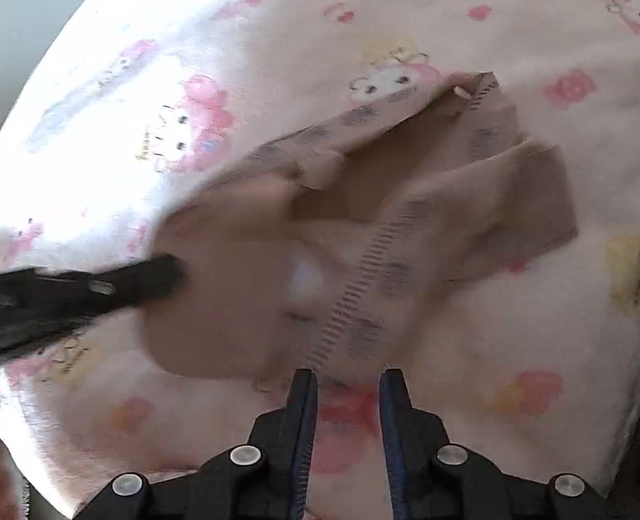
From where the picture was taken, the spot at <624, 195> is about 5.9 in away.
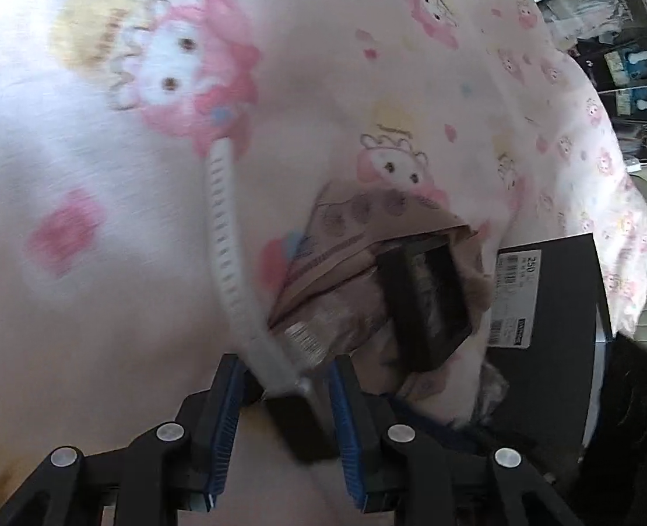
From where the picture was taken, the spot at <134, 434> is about 3.9 in away.
